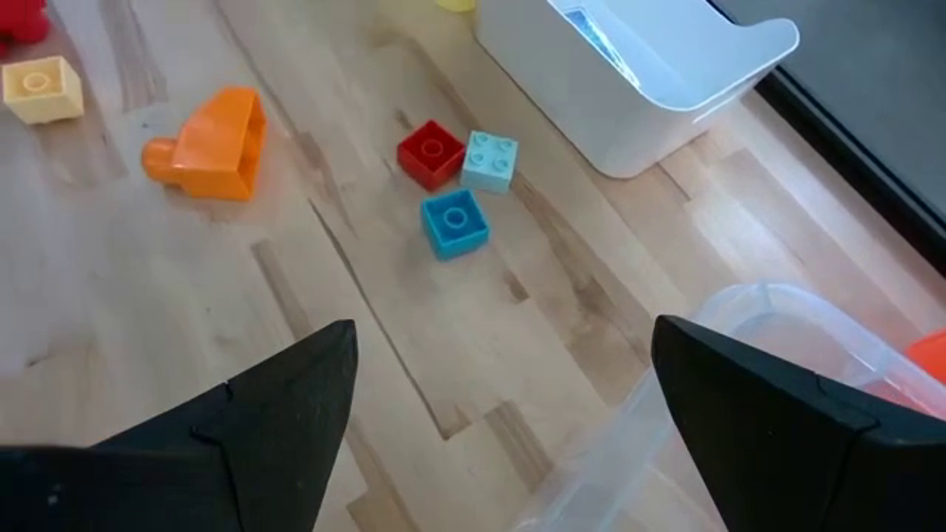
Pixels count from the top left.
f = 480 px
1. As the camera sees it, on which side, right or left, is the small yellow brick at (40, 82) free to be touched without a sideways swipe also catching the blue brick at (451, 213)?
left
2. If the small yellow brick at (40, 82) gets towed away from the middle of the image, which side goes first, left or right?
left
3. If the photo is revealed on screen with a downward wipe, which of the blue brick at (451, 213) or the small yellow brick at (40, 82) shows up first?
the small yellow brick
